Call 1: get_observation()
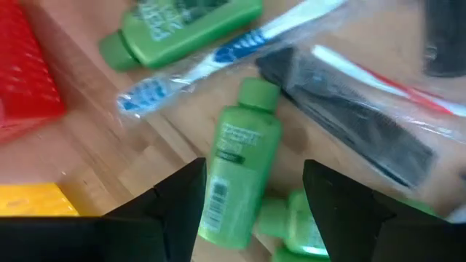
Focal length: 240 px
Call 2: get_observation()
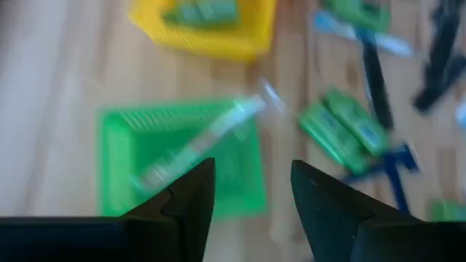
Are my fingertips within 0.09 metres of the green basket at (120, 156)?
No
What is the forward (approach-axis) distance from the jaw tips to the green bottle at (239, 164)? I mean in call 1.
Close to 0.011 metres.
